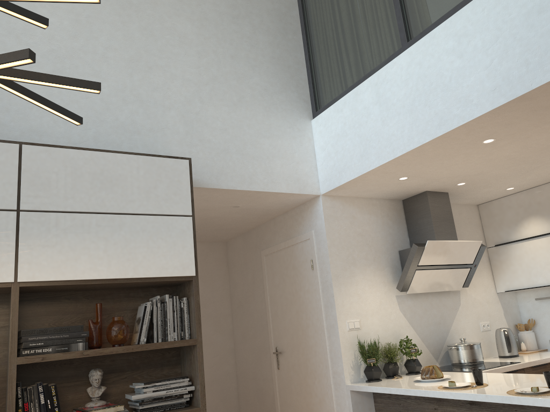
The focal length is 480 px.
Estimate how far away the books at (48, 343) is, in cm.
267.2
